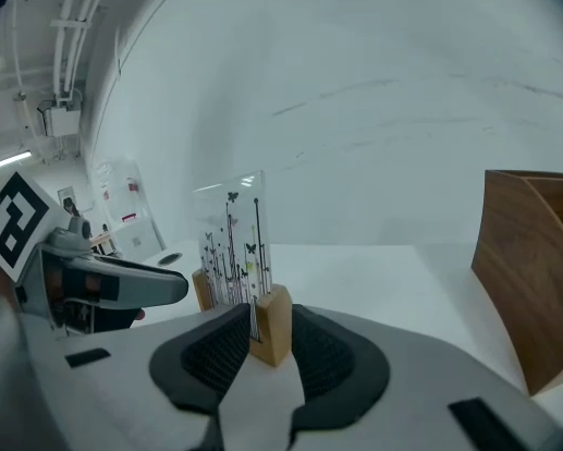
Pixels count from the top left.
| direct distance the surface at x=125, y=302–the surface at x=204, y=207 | 3.9 inches |
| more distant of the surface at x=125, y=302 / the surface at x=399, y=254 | the surface at x=399, y=254 |
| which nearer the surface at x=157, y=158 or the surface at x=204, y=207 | the surface at x=204, y=207 |
